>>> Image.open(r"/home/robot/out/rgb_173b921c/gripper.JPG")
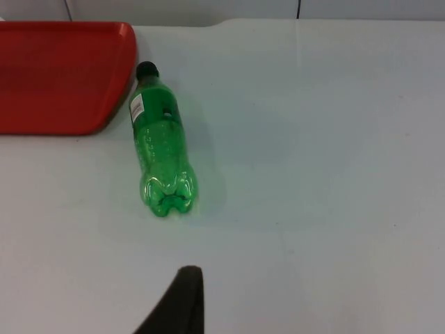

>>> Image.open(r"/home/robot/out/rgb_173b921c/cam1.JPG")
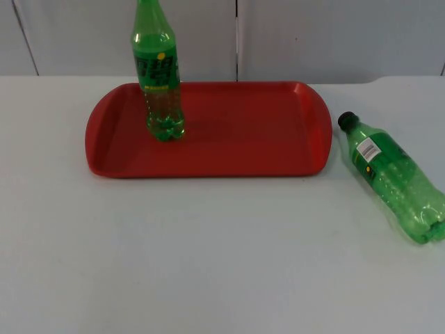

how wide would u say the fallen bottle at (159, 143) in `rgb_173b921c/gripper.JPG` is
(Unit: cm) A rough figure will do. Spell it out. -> six centimetres
